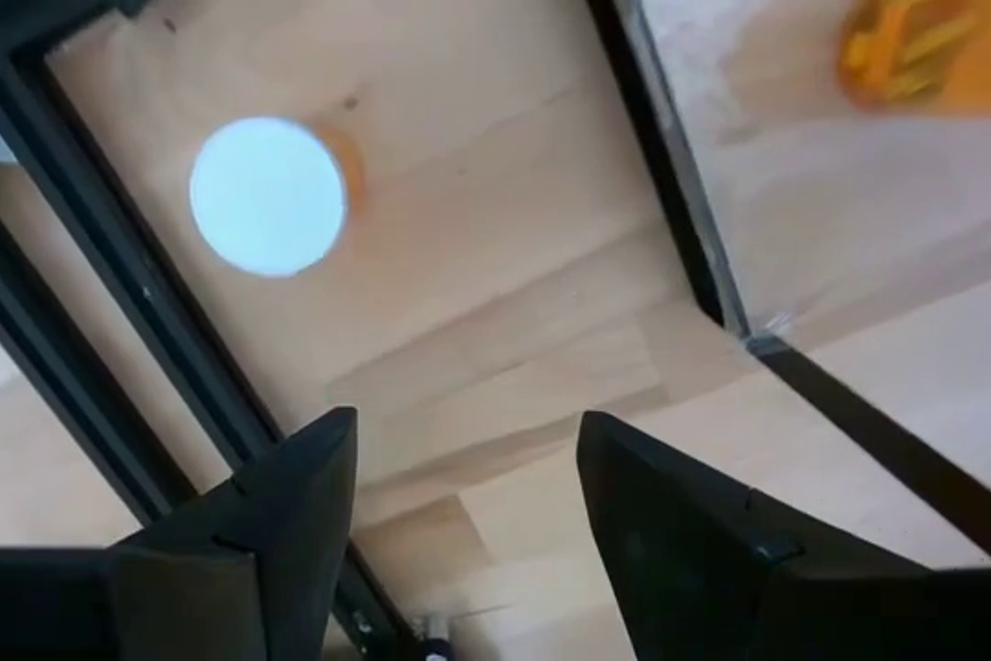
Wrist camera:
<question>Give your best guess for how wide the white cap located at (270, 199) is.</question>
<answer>46 mm.</answer>
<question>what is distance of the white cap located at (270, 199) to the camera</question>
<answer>171 mm.</answer>
